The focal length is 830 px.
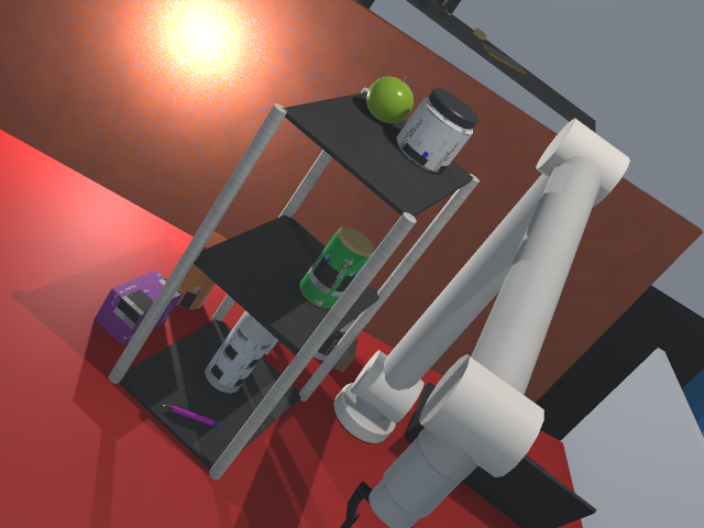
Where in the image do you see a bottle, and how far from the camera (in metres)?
(239, 354), 1.399 metres

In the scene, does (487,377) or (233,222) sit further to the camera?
(233,222)

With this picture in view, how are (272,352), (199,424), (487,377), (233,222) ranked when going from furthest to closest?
(233,222), (272,352), (199,424), (487,377)

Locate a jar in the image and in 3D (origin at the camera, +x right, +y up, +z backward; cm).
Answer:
(437,131), at (12.2, 18.9, -118.1)

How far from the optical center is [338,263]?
49.26 inches

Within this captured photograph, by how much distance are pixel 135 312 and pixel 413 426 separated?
62.2cm

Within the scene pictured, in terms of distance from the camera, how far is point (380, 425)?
1574mm

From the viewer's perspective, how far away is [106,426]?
1.249m

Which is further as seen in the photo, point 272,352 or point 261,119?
point 261,119

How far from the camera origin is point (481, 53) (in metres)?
2.444

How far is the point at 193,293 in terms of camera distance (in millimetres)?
1540

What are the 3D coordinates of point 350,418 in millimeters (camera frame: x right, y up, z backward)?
(-3, -290, -1552)

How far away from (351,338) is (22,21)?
1.031 meters

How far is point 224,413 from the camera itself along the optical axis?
55.33 inches

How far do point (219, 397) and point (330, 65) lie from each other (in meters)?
0.791

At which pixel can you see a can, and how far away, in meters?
(336, 267), 1.255 meters

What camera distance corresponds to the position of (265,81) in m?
1.839

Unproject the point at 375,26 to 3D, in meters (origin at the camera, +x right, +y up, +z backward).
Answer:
(0.051, 0.506, -1.764)

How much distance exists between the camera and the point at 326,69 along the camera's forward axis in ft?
5.962

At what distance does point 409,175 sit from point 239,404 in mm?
539

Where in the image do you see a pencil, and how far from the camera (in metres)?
[193,416], 1.347 metres
